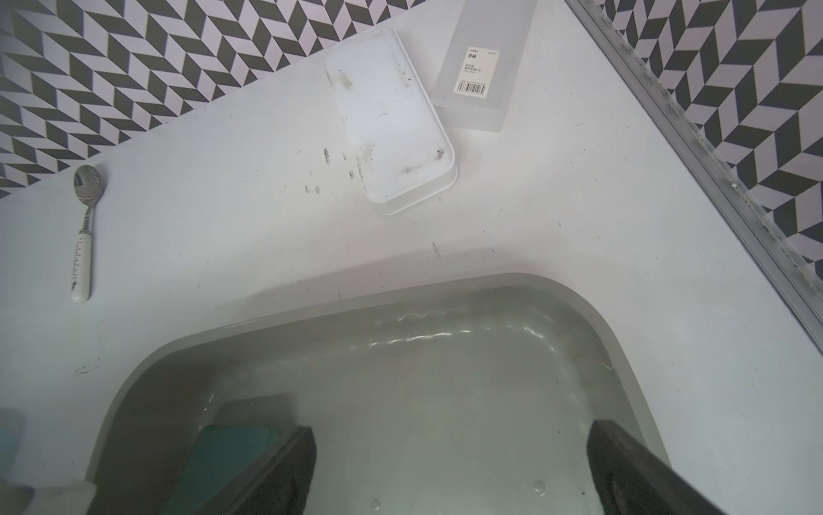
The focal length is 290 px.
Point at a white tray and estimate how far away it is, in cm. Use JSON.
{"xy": [391, 121], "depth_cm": 28.1}
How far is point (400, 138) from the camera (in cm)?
27.4
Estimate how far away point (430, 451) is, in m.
0.211
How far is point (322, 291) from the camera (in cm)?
26.5
